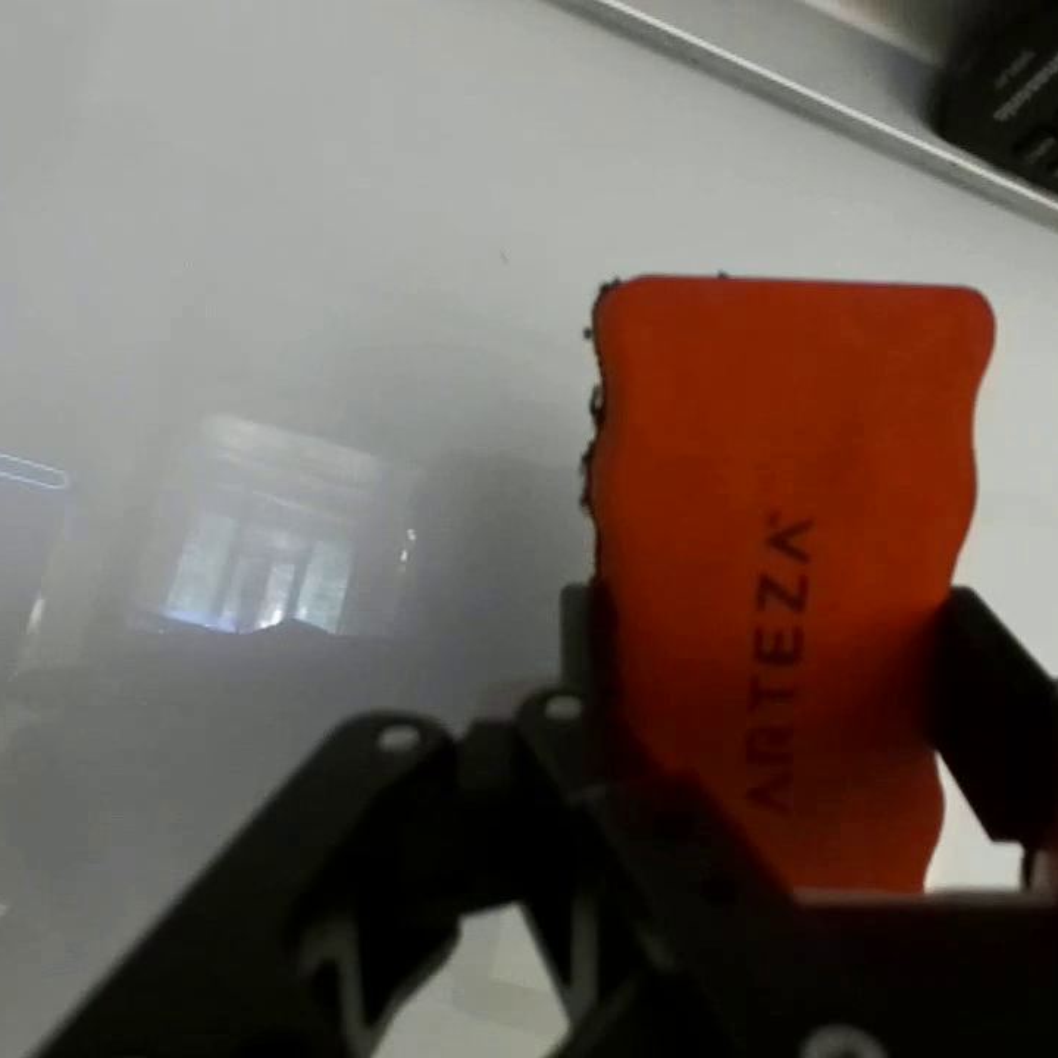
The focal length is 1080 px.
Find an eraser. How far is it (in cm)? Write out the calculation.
Location: (794, 579)
Endpoints: (595, 576), (947, 591)
Span in pixels = sqrt((947 - 595)^2 + (591 - 576)^2) = 352 px
Real span ≈ 5.0 cm
Depth = focal length * real span / span in pixels = 1080 * 5.0 / 352 = 15.3 cm
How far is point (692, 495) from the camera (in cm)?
14.8
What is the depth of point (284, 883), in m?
0.094
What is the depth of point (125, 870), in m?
0.224
